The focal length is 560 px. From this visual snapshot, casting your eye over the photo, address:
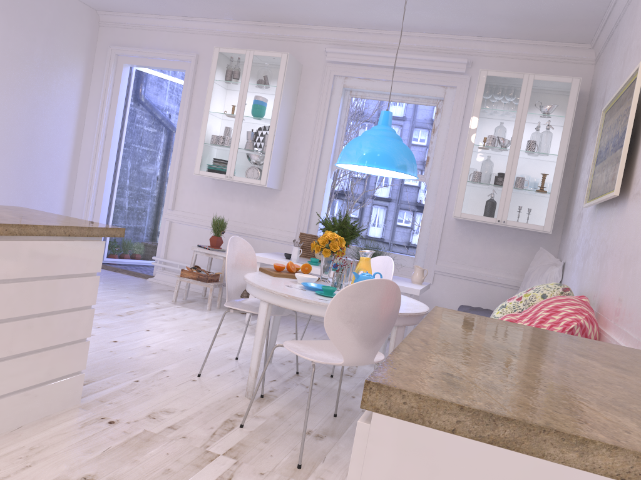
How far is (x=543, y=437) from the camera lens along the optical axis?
771 mm

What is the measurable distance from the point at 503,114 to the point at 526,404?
4.30m

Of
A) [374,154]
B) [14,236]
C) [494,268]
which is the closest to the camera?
[14,236]

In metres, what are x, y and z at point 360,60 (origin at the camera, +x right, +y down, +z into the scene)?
(0.40, -1.76, 5.44)

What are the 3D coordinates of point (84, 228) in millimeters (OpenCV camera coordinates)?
(-1035, -51, 2437)

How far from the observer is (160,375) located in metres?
3.19

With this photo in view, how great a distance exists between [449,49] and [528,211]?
1752 millimetres

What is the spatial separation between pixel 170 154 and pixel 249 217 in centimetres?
195

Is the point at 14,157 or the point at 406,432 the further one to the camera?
the point at 14,157

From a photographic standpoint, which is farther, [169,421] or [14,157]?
[14,157]

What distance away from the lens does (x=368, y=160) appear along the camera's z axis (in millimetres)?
3452

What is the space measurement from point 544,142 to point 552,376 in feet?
13.1

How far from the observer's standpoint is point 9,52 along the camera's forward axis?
5.43m

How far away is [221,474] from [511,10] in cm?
405

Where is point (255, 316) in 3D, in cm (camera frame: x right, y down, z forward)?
(-62, 73, 527)

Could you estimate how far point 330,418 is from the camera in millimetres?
2982

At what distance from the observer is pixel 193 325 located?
4.48 meters

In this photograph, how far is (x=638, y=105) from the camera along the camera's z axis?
2778 mm

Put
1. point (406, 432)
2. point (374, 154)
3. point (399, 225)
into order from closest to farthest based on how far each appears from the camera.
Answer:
point (406, 432) → point (374, 154) → point (399, 225)

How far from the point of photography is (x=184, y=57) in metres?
6.12

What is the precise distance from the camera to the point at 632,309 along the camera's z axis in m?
2.16

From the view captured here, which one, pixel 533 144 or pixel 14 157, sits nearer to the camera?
pixel 533 144

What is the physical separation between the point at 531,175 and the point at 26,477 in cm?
416
